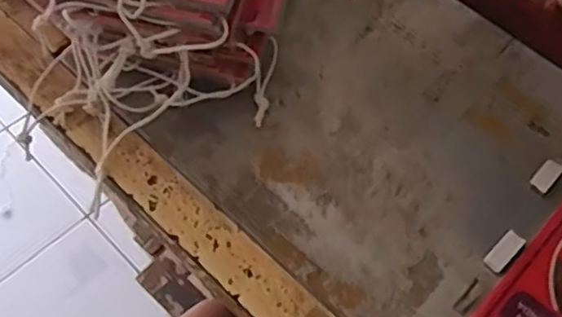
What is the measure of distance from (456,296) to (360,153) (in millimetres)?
113

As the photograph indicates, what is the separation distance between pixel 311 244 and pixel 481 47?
8.35 inches

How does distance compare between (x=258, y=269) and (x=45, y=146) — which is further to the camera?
(x=45, y=146)

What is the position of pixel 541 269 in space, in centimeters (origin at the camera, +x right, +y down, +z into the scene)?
(16.1, 6.9, 40.6)

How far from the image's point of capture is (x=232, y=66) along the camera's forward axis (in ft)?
1.438

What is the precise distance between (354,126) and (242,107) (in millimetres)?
79

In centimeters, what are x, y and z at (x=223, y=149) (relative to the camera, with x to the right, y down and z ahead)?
(-3.8, -0.6, 44.1)

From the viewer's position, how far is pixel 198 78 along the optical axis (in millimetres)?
435

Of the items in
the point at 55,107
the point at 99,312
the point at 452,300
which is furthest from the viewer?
the point at 99,312

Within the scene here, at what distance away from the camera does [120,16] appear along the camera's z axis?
40.1 centimetres

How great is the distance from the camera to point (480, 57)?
1.626 feet

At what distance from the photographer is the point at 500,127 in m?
0.465

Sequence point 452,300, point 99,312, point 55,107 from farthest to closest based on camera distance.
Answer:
point 99,312, point 55,107, point 452,300

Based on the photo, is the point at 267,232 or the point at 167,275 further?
the point at 167,275

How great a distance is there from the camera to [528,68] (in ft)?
1.613

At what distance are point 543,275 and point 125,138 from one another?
282 millimetres

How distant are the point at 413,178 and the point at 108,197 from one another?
43.38 inches

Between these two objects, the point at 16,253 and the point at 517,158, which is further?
the point at 16,253

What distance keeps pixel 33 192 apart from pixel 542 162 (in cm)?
121.9

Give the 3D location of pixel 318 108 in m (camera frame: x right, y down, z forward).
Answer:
(0.026, -0.035, 0.463)

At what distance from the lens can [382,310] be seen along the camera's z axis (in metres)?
0.391

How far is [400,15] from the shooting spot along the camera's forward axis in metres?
0.514

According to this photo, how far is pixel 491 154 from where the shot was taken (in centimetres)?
45.3
